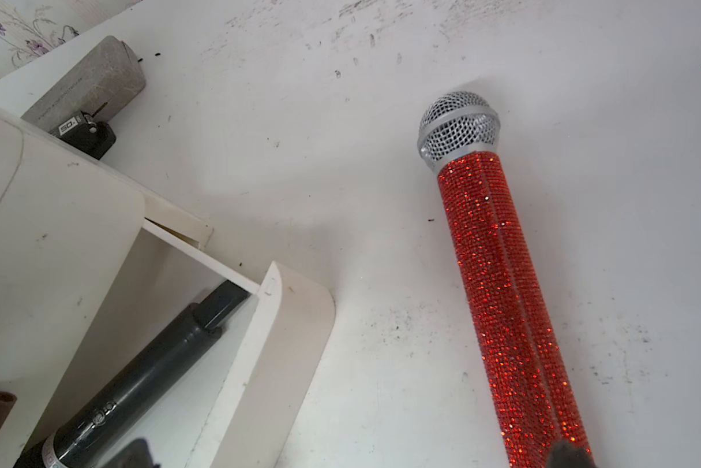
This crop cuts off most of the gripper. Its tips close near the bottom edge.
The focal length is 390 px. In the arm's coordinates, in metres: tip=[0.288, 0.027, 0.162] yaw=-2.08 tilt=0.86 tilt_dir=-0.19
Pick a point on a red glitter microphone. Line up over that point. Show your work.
Red glitter microphone: at (505, 329)
Where the gripper would land: (435, 420)
Gap right in the picture ≈ 0.044 m
Gap up in the picture ≈ 0.044 m
Picture right, in the arm's axes = (cos(yaw), sin(yaw)) = (cos(-2.08), sin(-2.08)) = (-0.487, -0.873)
Picture up, in the arm's axes = (-sin(yaw), cos(yaw)) = (0.873, -0.487)
Move = gap right × picture right + gap up × picture up = 0.044 × (-0.487, -0.873) + 0.044 × (0.873, -0.487) = (0.017, -0.060) m
Goal = tip + move = (0.288, 0.027) + (0.017, -0.060) = (0.305, -0.033) m
Length of the move = √(0.017² + (-0.060)²) = 0.062 m
Lined up already (within 0.02 m)? 0.062 ≥ 0.02, so no
